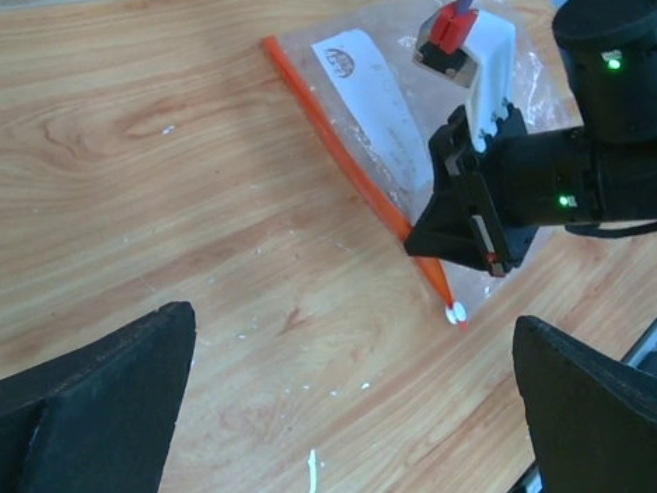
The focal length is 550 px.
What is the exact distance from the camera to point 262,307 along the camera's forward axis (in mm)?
360

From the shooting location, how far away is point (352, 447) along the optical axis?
0.36 m

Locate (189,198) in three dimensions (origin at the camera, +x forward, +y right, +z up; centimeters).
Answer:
(35.5, -8.9, 3.1)

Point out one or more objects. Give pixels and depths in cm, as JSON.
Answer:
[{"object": "small white slider", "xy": [455, 315], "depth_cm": 42.3}]

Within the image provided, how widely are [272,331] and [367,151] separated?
0.17 m

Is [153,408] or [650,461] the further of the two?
[153,408]

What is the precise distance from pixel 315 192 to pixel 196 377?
15.7 cm

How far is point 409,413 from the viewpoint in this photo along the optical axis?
1.295 ft

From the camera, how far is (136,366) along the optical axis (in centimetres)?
11.3

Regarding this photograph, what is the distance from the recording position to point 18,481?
0.245 ft

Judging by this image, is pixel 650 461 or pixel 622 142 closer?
pixel 650 461

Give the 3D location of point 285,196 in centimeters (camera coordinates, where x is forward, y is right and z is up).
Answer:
(39.0, -3.0, 3.5)

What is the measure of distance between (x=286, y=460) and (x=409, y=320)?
14.0cm

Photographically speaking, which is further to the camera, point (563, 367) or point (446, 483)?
point (446, 483)

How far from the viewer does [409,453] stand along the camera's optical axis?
15.19 inches

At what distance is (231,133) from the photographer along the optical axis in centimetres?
38.3

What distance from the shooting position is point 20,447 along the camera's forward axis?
0.07 meters

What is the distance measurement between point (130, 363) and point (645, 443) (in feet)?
0.30
